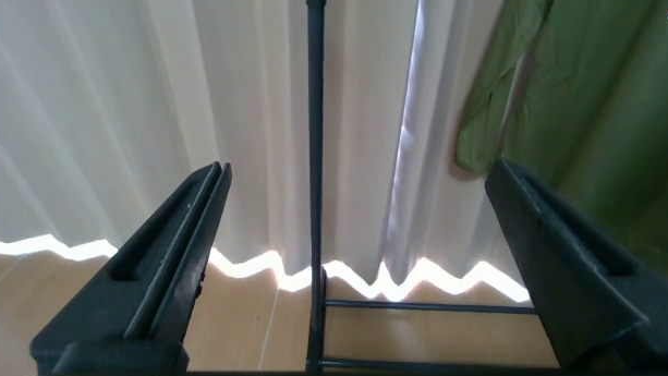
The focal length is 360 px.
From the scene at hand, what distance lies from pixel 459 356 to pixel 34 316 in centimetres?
117.3

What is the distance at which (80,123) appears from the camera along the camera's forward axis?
2.790 feet

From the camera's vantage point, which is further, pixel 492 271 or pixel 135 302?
pixel 492 271

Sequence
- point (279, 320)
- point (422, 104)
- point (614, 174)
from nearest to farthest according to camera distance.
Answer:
point (614, 174) < point (422, 104) < point (279, 320)

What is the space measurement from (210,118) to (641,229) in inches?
32.50

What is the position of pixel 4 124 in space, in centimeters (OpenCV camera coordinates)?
(-81.6, -15.7, 88.2)

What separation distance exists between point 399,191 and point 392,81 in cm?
26.7

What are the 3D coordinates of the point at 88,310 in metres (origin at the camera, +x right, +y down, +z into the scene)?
(-0.063, 0.031, 0.091)

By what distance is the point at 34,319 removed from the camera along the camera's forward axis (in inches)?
39.72

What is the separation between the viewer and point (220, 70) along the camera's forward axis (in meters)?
0.724

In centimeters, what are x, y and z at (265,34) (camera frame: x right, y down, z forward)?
(-13.1, -29.3, 68.3)

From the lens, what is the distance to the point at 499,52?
640 mm

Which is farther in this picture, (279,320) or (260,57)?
(279,320)

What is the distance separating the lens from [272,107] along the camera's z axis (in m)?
0.774

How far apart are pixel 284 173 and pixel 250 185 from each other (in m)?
0.115

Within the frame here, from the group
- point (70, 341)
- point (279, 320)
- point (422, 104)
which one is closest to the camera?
point (70, 341)

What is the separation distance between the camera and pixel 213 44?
69.0 centimetres

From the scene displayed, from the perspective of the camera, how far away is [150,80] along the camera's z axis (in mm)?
775

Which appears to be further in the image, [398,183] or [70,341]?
[398,183]

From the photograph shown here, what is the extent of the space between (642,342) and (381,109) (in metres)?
0.686

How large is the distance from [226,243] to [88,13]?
0.639m

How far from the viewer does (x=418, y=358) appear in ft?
2.878

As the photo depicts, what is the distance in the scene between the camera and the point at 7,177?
3.284ft
